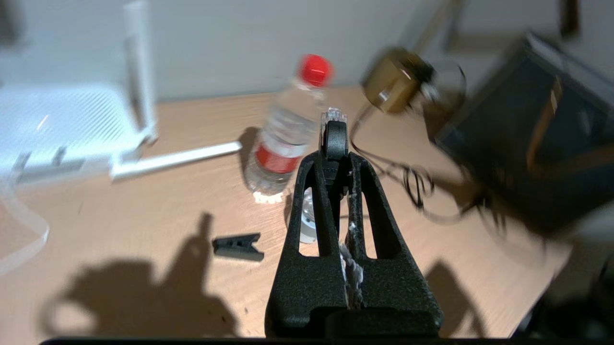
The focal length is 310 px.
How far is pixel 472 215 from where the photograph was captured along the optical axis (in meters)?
0.600

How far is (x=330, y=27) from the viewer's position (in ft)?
1.879

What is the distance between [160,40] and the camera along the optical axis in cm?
43.2

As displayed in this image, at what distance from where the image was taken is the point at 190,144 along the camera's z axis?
483 mm

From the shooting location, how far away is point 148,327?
31.5cm

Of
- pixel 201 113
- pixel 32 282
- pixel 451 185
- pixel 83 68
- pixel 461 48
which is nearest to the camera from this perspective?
pixel 32 282

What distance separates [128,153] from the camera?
0.408 metres

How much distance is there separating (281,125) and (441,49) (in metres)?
0.672

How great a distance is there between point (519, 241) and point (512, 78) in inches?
12.31

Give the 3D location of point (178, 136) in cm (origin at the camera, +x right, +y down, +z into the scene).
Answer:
(-19.6, -6.3, 48.3)

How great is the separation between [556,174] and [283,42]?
56.8 cm

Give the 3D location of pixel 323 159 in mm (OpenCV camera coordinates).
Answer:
(7, -7, 124)

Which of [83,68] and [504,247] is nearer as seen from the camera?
[83,68]

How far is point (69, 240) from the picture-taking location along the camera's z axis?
0.341 m

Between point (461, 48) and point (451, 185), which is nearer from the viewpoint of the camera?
point (451, 185)

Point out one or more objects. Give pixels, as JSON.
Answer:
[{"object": "ethernet cable", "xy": [333, 117]}]

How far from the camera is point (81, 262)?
332 mm

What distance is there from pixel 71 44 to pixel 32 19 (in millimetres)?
41
